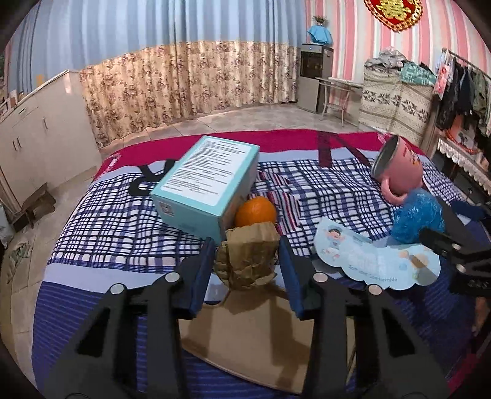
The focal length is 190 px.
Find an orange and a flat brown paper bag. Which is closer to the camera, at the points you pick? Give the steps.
Orange: at (256, 211), depth ≈ 16.1 cm
Flat brown paper bag: at (264, 331), depth ≈ 11.0 cm
Comparison: 11.0 < 16.1
Answer: flat brown paper bag
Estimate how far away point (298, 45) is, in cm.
203.2
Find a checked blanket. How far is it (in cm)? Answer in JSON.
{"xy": [129, 226], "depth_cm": 17.3}
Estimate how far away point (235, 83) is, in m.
2.114
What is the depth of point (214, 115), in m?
2.169
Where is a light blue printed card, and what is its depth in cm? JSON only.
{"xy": [377, 261], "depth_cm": 14.5}
